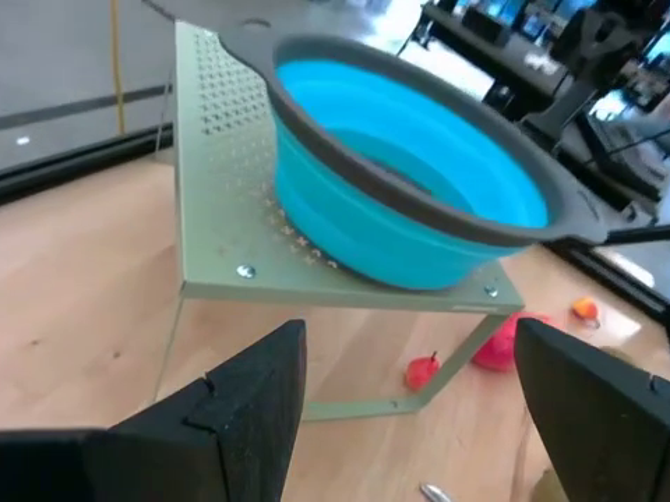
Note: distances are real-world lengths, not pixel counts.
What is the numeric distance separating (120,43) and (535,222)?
276.5cm

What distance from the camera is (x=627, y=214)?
3.314ft

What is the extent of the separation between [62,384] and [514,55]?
1209mm

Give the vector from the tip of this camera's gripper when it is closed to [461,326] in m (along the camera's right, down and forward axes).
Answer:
(0.127, 0.067, 0.399)

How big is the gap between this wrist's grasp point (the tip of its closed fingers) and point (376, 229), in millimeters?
109

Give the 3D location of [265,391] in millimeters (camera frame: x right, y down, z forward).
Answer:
(-11, 23, 76)

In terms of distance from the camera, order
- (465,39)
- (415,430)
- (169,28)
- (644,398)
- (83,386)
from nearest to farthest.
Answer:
1. (644,398)
2. (83,386)
3. (415,430)
4. (465,39)
5. (169,28)

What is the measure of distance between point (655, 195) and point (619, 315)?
458mm

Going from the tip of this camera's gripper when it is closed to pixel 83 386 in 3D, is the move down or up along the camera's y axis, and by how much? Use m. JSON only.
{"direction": "down", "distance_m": 0.071}

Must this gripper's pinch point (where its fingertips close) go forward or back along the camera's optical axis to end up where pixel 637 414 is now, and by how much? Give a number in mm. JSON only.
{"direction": "back", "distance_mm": 47}

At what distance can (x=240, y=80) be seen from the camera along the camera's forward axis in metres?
0.387

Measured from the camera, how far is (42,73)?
6.625ft

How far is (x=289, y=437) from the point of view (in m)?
0.090

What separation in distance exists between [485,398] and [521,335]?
380 millimetres

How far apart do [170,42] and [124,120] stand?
98.4cm

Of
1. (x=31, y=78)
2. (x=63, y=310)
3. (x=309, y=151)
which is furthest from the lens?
(x=31, y=78)

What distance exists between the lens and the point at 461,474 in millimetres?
367

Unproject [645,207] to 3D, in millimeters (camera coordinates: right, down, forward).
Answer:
(703, -100, 968)

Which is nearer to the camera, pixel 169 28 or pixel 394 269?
pixel 394 269

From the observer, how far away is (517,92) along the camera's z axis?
1092mm

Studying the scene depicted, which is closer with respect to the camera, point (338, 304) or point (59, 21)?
point (338, 304)

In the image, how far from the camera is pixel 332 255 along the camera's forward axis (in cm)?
24.4

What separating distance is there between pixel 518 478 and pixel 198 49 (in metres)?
0.470

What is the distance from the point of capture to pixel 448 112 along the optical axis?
0.339 metres

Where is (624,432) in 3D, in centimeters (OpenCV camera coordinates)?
(4.4, 2.7, 6.4)

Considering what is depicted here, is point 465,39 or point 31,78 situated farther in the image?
point 31,78

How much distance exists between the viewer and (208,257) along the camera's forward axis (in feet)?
0.747
